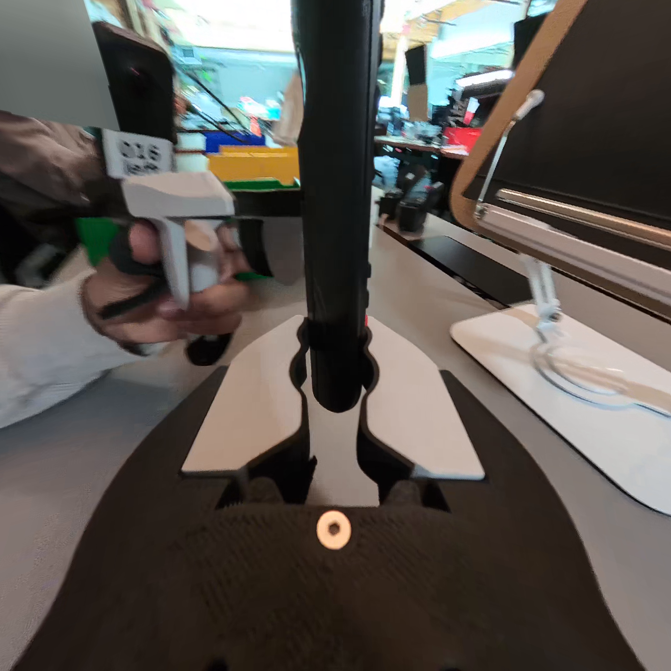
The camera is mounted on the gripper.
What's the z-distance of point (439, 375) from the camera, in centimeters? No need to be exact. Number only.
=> 9
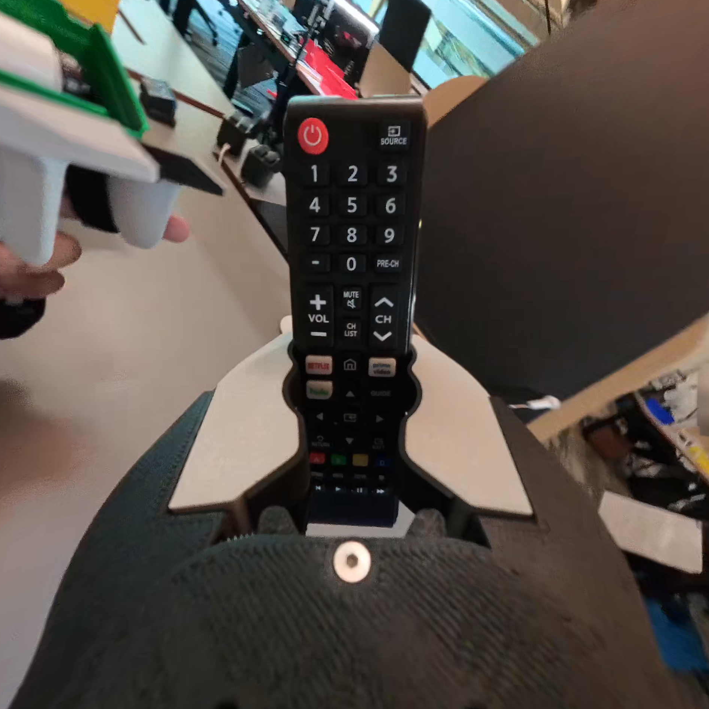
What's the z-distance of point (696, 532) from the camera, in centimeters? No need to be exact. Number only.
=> 172
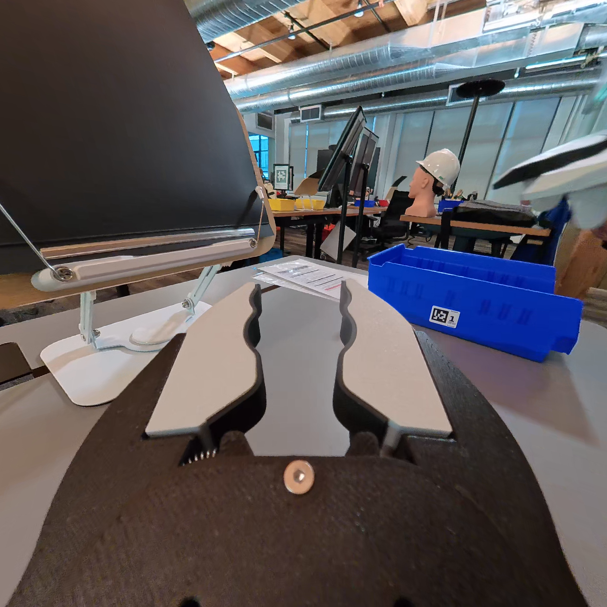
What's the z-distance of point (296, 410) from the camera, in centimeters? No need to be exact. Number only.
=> 26
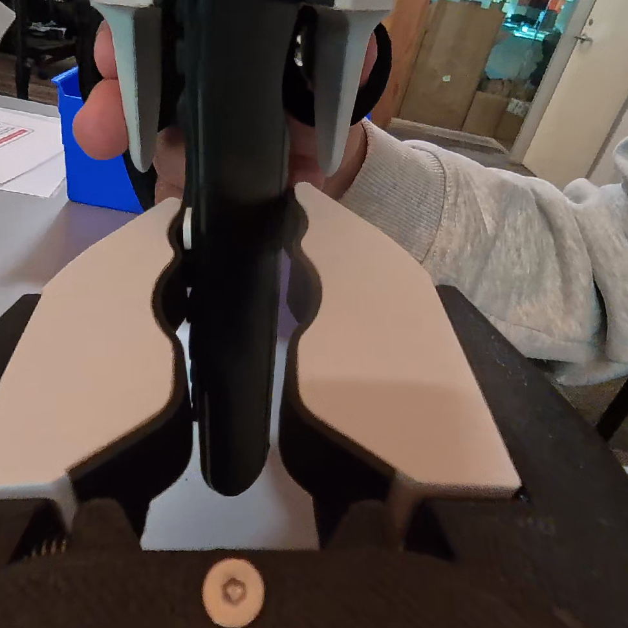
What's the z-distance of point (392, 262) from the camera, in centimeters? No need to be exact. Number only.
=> 10
